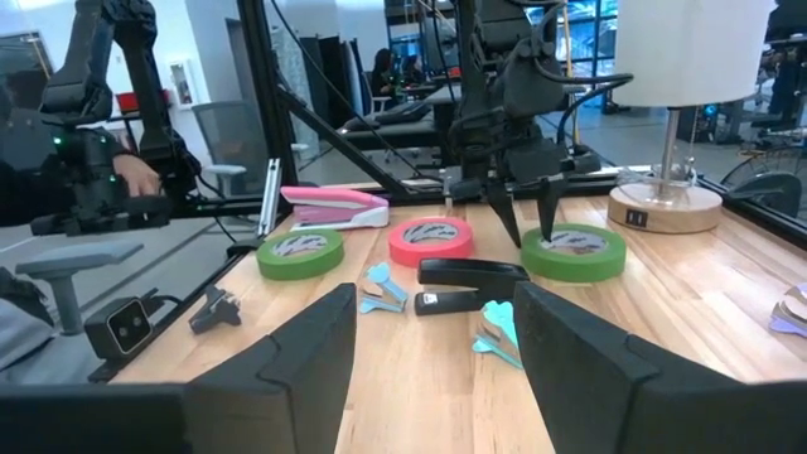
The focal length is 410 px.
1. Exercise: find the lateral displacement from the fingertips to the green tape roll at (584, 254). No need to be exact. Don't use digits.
Eight inches right
